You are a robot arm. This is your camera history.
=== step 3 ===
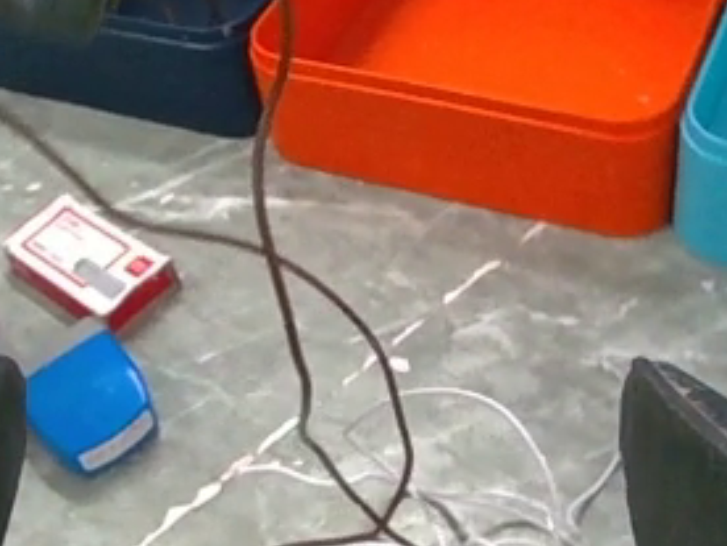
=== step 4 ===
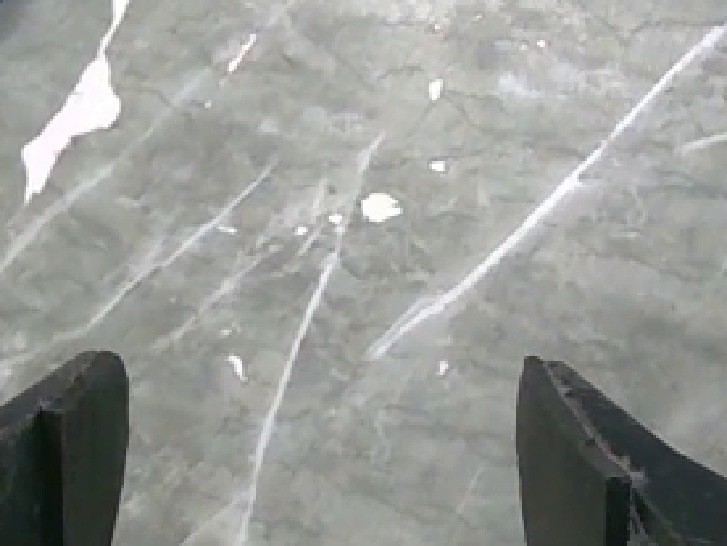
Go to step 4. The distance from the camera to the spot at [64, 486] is 12 cm.
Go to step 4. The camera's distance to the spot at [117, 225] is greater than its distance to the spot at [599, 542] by 17 cm.
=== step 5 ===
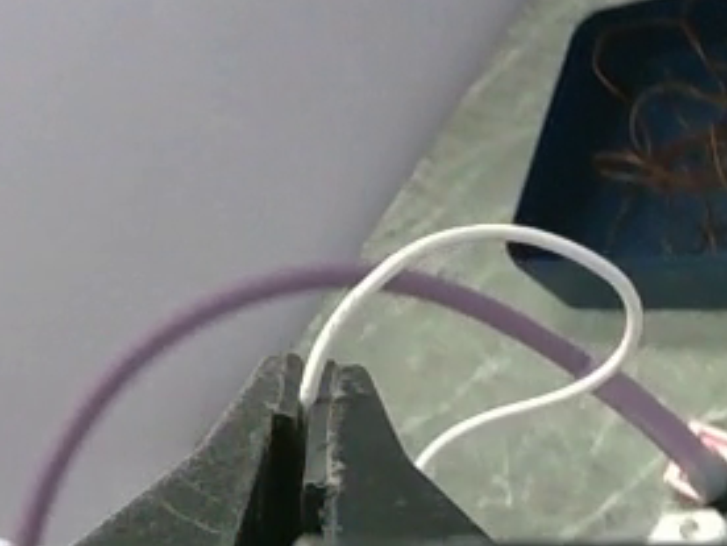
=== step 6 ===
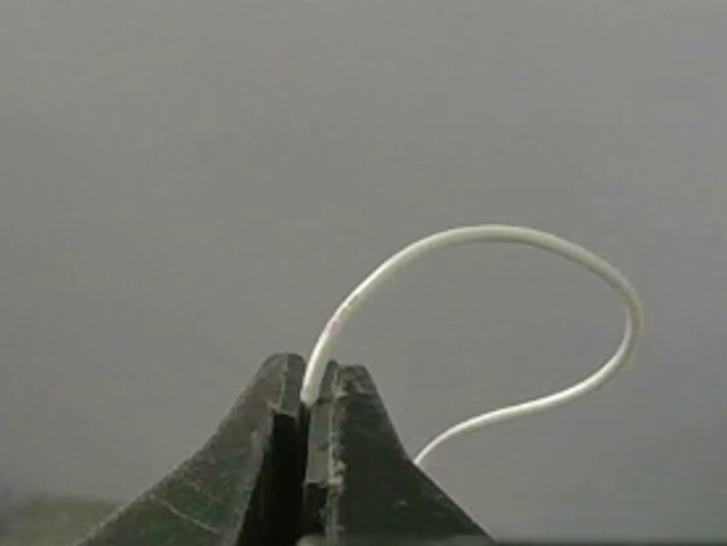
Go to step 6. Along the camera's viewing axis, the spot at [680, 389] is 79 cm out.
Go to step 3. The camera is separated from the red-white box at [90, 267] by 46 cm.
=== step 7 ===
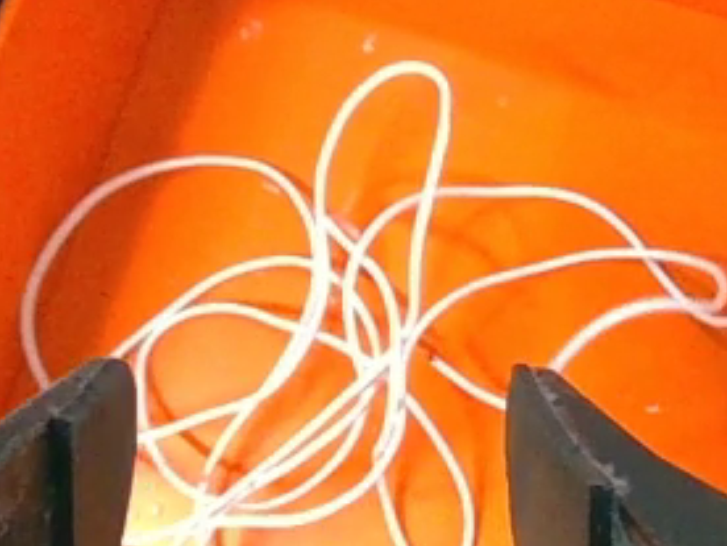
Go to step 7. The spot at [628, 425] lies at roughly 24 cm from the camera.
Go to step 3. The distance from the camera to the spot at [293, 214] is 49 cm.
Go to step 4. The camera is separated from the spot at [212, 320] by 26 cm.
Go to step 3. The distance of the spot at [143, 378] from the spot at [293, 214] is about 11 cm.
